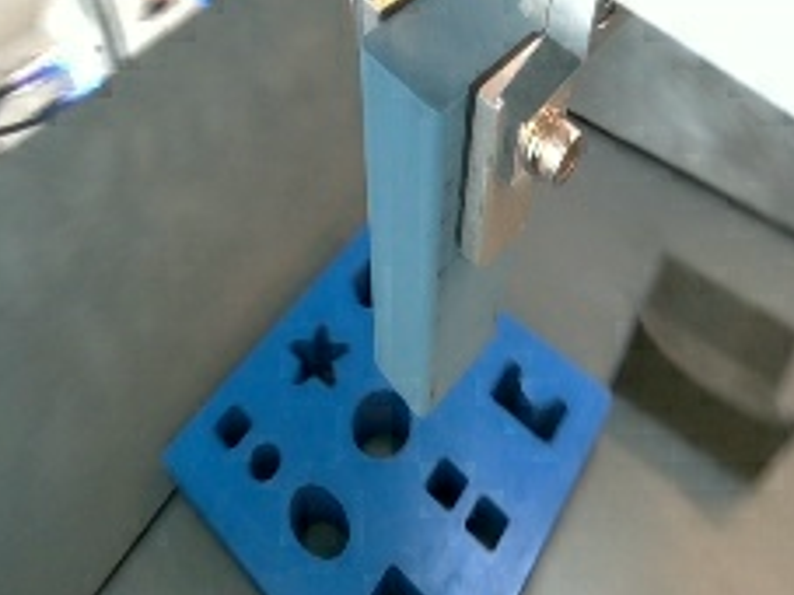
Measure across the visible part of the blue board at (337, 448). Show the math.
True size ≈ 22.9 cm
Edge pixels: (236, 374), (523, 585)
Size in pixels = √((523 − 236)² + (585 − 374)²) = 356 px
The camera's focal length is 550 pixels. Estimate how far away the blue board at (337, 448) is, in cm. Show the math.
Distance = focal length × true size / size in pixels = 550 × 22.9 / 356 = 35.4 cm
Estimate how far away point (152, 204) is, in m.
0.406
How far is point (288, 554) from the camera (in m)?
0.344
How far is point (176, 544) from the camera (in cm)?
39.8
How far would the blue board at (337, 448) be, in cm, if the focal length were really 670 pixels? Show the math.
Distance = focal length × true size / size in pixels = 670 × 22.9 / 356 = 43.1 cm
